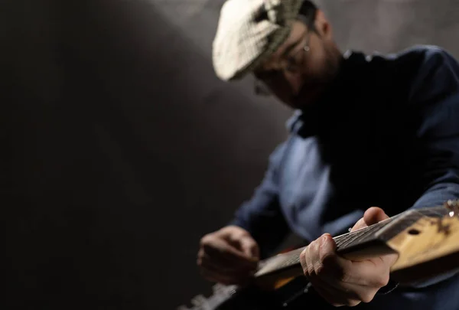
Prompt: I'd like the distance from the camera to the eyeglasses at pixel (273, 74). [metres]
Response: Approximately 1.512 metres.

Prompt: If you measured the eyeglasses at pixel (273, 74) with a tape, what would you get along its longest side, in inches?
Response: Approximately 6.5 inches.

